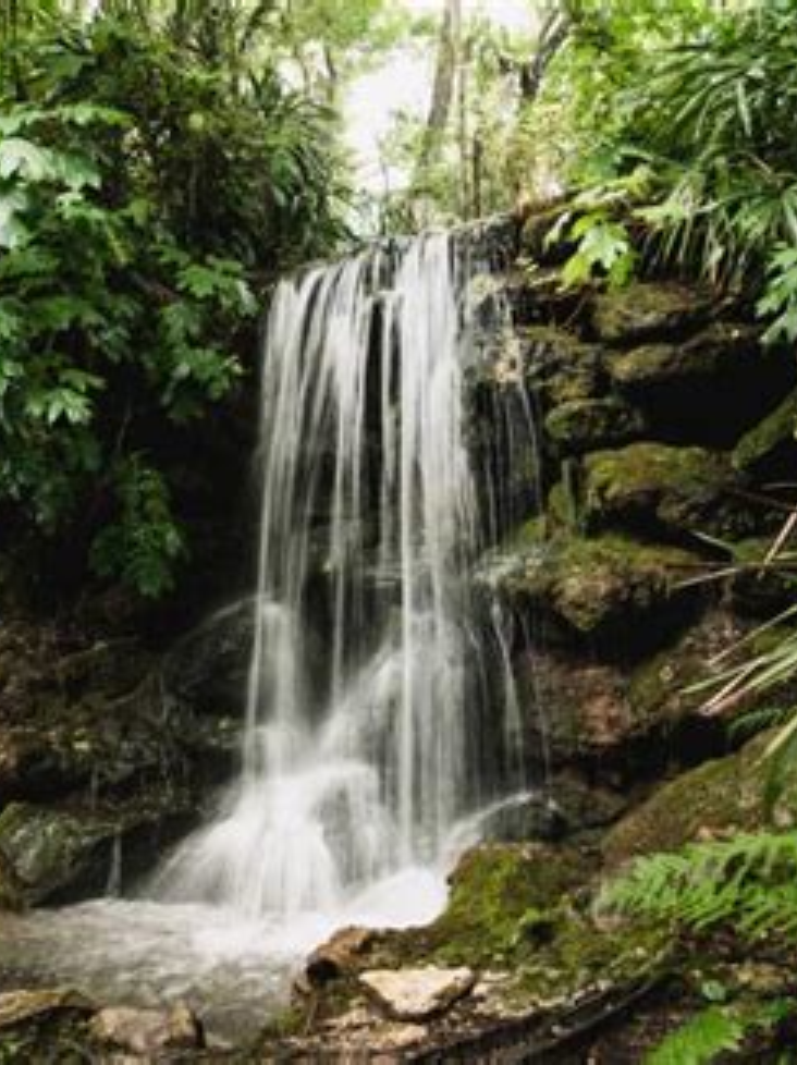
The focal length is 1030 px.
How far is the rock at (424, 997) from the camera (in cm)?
304.9
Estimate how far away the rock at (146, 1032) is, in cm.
328.1
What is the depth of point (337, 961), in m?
3.43
